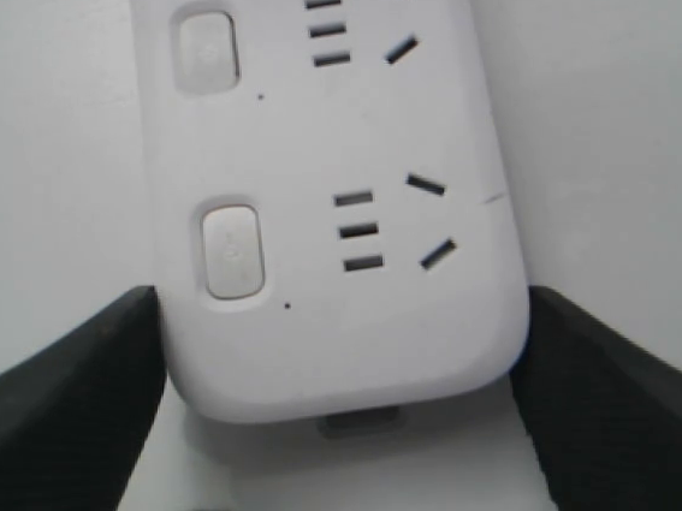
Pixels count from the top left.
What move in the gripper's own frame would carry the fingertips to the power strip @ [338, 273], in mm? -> About 2 millimeters to the left, 21 millimeters up and 5 millimeters back.
